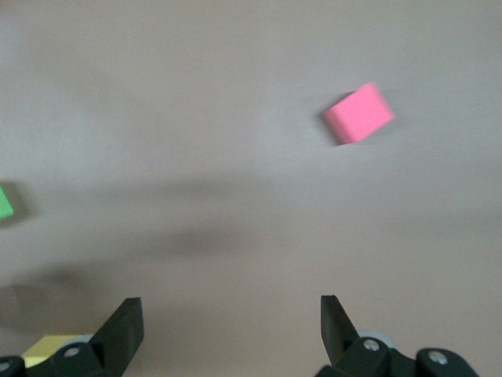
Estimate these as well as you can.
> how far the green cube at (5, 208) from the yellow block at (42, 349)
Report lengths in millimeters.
235 millimeters.
